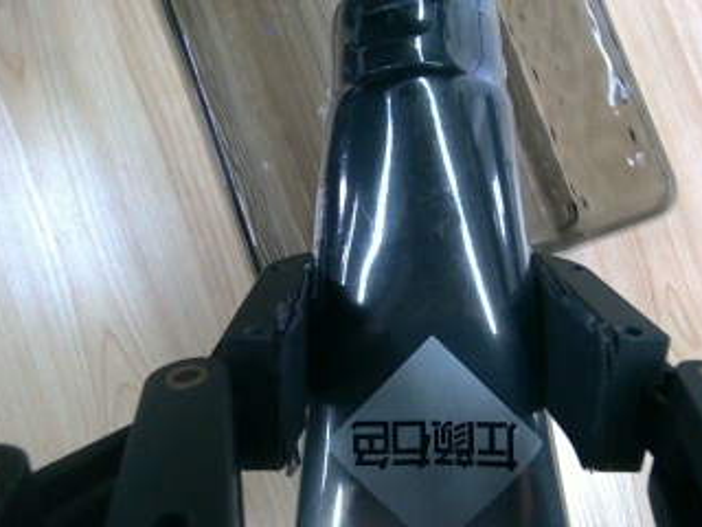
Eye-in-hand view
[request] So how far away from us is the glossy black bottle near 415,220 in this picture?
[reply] Its depth is about 8 cm.
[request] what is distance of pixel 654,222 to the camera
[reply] Approximately 24 cm.
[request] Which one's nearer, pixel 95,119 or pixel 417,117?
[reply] Pixel 417,117, by the look of it.
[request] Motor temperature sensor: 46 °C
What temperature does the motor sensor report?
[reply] 46 °C.
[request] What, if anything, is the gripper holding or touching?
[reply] A glossy black bottle.
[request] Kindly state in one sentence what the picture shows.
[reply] The picture shows a robotic or hand-held gripper grasping a dark, glossy bottle above a light wood-grain surface, with a see-through plastic container behind it.
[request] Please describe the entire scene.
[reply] A black gripper has its two jaws on either side of a shiny dark bottle that bears a silver diamond-shaped label with dark characters, which appear upside down. Behind the bottle, a transparent, brownish-tinted plastic container rests on a surface with a light wood grain.
